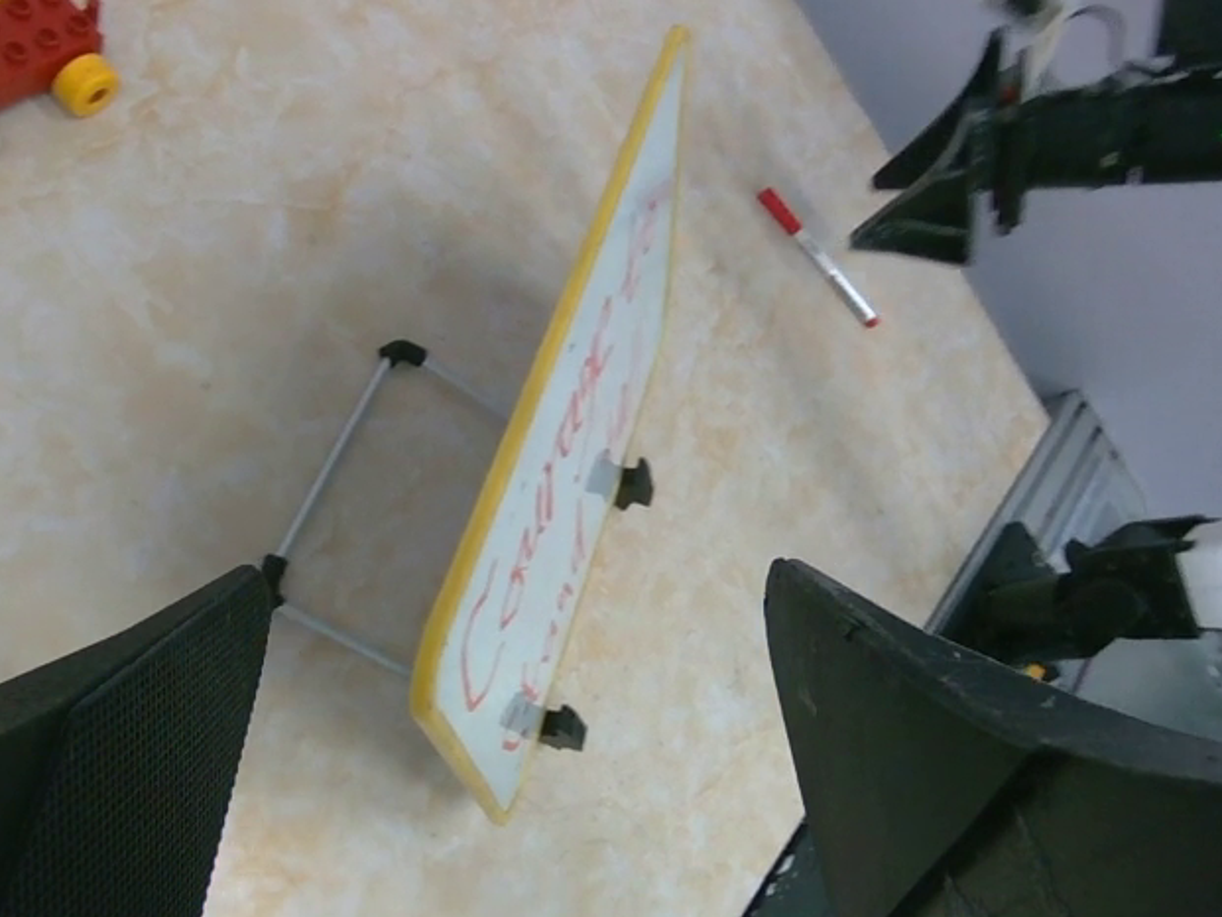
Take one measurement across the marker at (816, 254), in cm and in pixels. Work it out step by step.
True size ≈ 13.9 cm
Opposite edges: (763, 191), (875, 324)
Apparent size = sqrt((875 - 763)^2 + (324 - 191)^2) = 174 px
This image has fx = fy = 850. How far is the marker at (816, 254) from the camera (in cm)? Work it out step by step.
Depth = focal length * true size / apparent size = 850 * 13.9 / 174 = 67.9 cm
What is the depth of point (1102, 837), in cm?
6.3
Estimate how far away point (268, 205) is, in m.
0.434
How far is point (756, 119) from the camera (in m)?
0.673
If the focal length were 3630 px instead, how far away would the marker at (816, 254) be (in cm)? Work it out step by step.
Depth = focal length * true size / apparent size = 3630 * 13.9 / 174 = 290.0 cm
